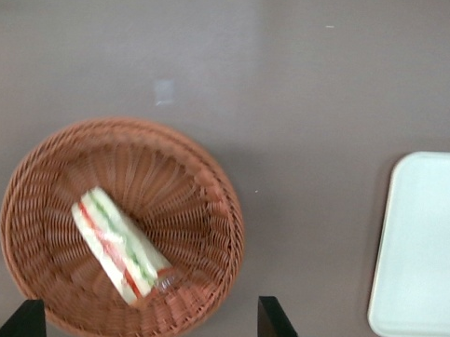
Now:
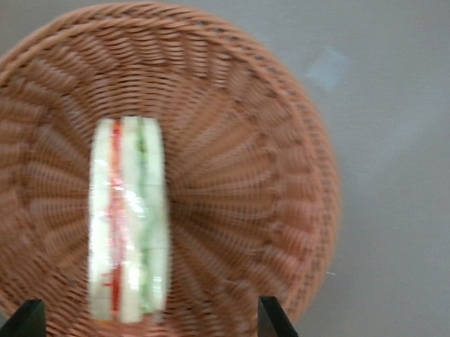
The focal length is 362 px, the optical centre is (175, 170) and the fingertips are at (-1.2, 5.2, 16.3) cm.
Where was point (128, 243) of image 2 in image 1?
[123, 258]
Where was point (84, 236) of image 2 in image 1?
[98, 266]
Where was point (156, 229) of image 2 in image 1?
[131, 242]
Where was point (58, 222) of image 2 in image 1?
[77, 263]
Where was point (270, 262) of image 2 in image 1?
[215, 242]
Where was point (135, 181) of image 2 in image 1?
[107, 227]
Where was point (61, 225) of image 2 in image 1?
[80, 264]
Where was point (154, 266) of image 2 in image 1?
[142, 260]
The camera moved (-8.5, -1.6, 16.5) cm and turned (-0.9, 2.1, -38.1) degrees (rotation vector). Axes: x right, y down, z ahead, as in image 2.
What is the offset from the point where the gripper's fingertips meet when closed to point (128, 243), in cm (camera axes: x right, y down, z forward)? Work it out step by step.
Match in image 1: (123, 258)
Lens distortion: small
Corrected for the turn = (123, 258) rotated by (0.9, -2.1, 38.1) degrees = (69, 198)
Disparity in x = 69 - 128 = -59 px
Pixels from centre = 69 - 175 = -106 px
Depth = (focal length * move right - pixels from centre * move ahead) / disparity = (362 * (-8.5) - (-106) * 16.5) / (-59) = (-3077 - (-1749)) / (-59) = -1328 / (-59) = 22.5 cm
Right of the camera = (x - centre x) * depth / focal length = (128 - 175) * 22.5 / 362 = -2.9 cm
Down from the camera = (y - centre y) * depth / focal length = (243 - 170) * 22.5 / 362 = 4.5 cm
Offset = (right, down, depth) - fingertips = (-2.9, 4.5, 22.5) - (-1.2, 5.2, 16.3) = (-1.7, -0.7, 6.2) cm
Between the fingers? no
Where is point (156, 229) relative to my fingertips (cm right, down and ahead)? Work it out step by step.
Match in image 1: (131, 242)
Lens distortion: small
Corrected for the turn = (131, 242) rotated by (0.9, -2.1, 38.1) degrees = (85, 190)
Disparity in x = 85 - 156 = -71 px
Pixels from centre = 85 - 175 = -90 px
Depth = (focal length * move right - pixels from centre * move ahead) / disparity = (362 * (-8.5) - (-90) * 16.5) / (-71) = (-3077 - (-1485)) / (-71) = -1592 / (-71) = 22.4 cm
Right of the camera = (x - centre x) * depth / focal length = (156 - 175) * 22.4 / 362 = -1.2 cm
Down from the camera = (y - centre y) * depth / focal length = (229 - 170) * 22.4 / 362 = 3.7 cm
Offset = (right, down, depth) - fingertips = (-1.2, 3.7, 22.4) - (-1.2, 5.2, 16.3) = (0.0, -1.5, 6.1) cm
Between the fingers? no
